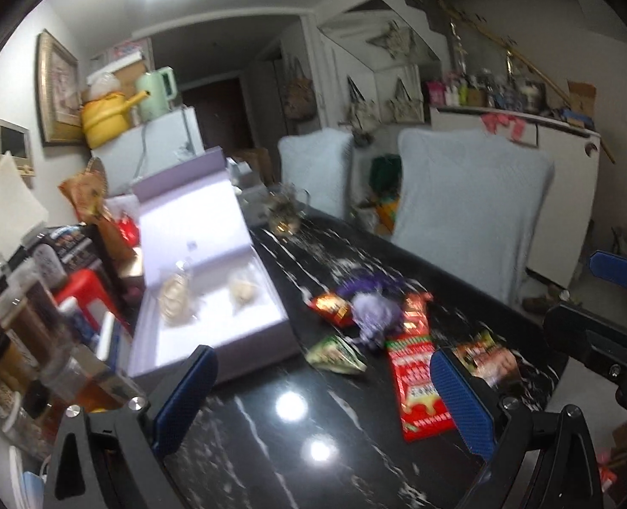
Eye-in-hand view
**Question:** Range to point 166,163?
**Answer:** Its depth is about 968mm.

**Question:** Range to point 131,307?
**Answer:** Its depth is about 465mm.

**Question:** Range to point 205,174?
**Answer:** Its depth is about 537mm.

**Question:** Range to point 129,112?
**Answer:** Its depth is about 850mm.

